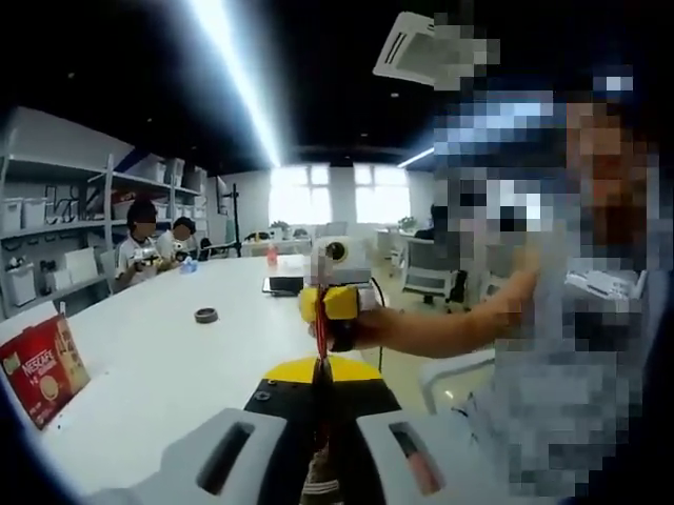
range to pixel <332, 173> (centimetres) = 478.8
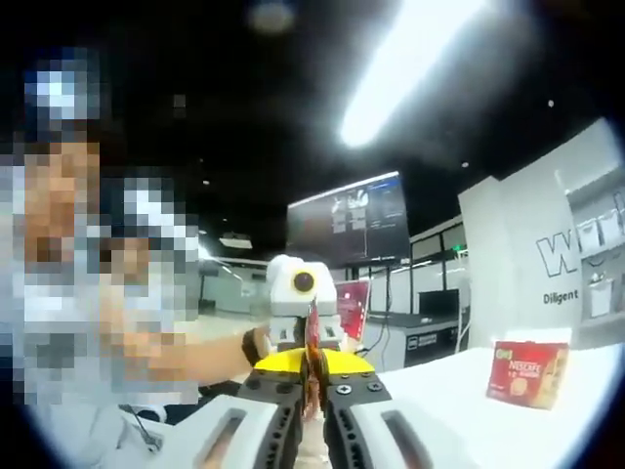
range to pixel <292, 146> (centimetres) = 205.2
